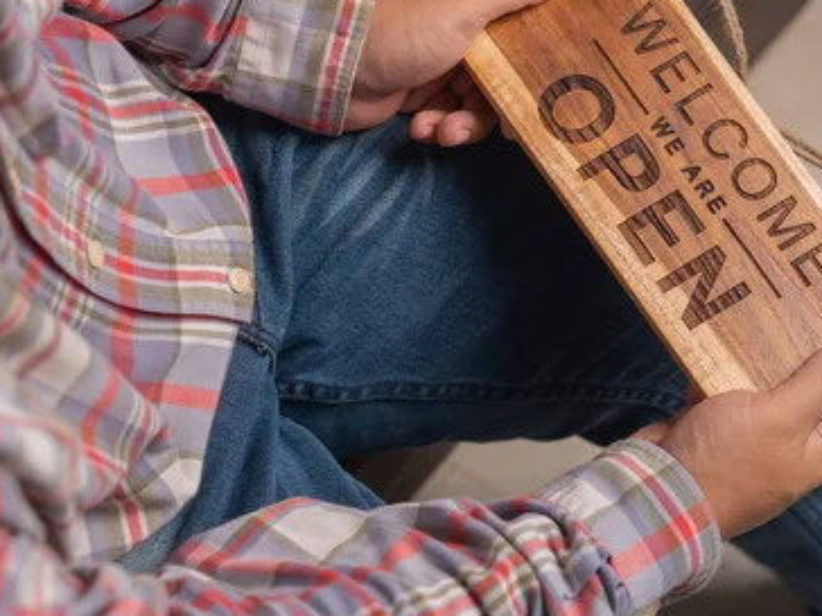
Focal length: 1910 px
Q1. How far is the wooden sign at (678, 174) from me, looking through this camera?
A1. 104.1 centimetres

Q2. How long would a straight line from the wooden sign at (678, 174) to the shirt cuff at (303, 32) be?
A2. 22.4 centimetres

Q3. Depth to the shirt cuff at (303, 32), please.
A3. 107.3 centimetres

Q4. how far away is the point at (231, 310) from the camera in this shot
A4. 102.3 centimetres

